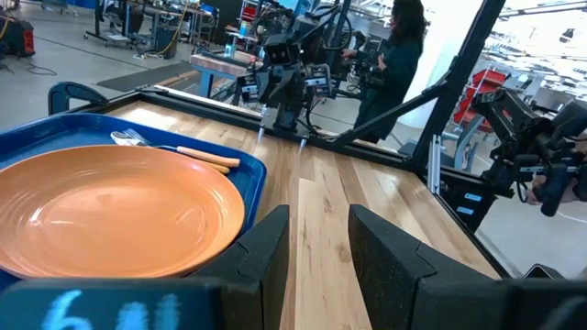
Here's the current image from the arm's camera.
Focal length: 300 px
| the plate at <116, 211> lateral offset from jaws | left: 0.216 m |
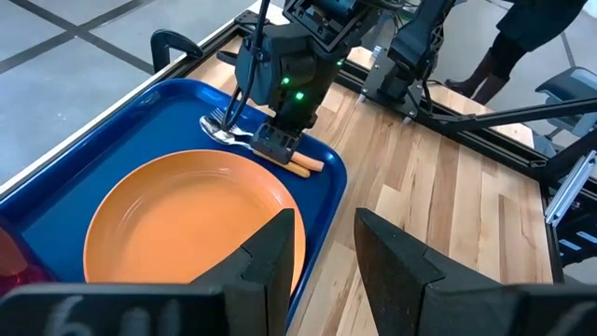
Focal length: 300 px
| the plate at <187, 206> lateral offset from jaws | left: 0.164 m |
